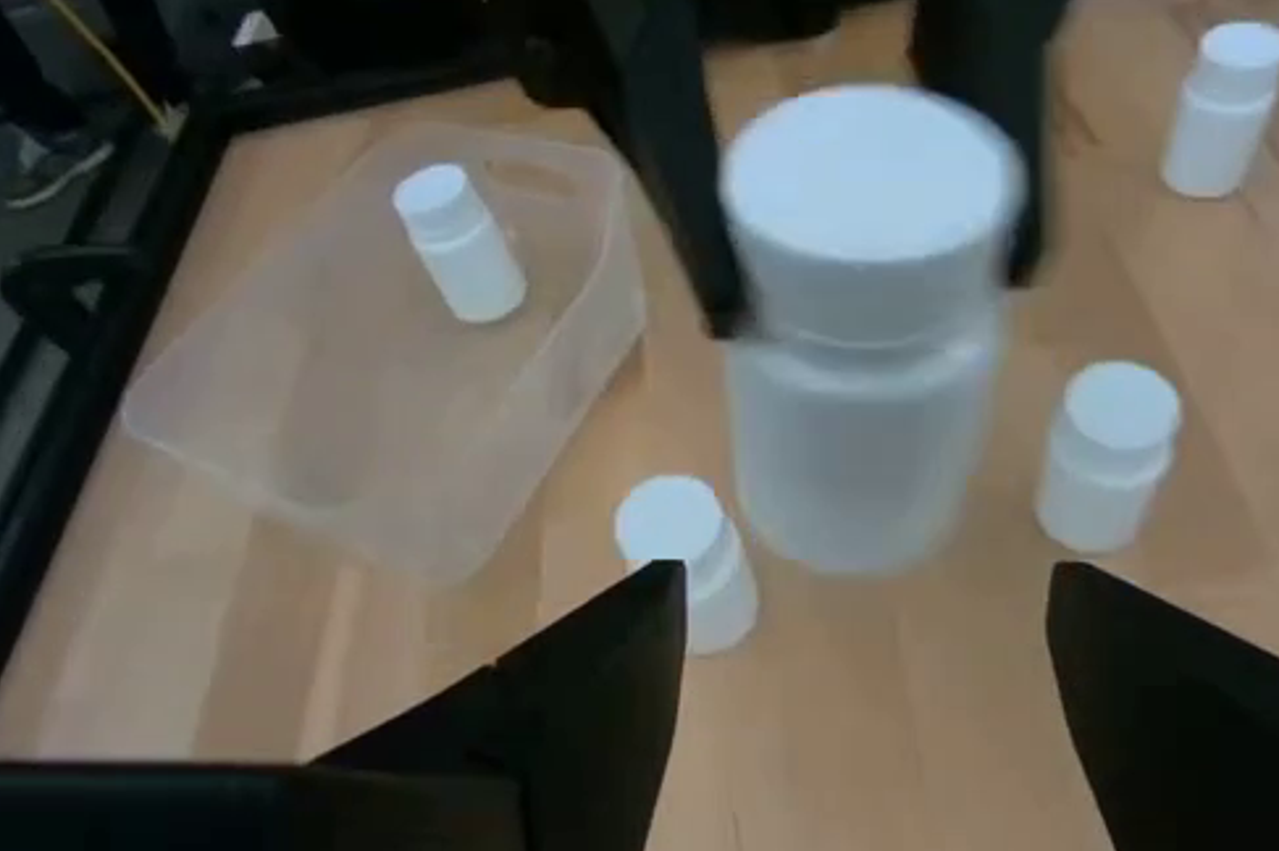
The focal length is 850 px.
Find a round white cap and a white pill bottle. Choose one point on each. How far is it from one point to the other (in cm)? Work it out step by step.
Round white cap: at (1243, 48), depth ≈ 37.0 cm
White pill bottle: at (870, 172), depth ≈ 10.8 cm
Offset in the image plane ≈ 24.3 cm
Depth offset = 37.0 - 10.8 = 26.2 cm
Total distance = sqrt(offset in the image plane^2 + depth offset^2) = sqrt(24.3^2 + 26.2^2) = 35.7 cm
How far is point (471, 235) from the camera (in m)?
0.397
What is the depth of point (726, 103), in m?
0.521
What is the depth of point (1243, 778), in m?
0.066
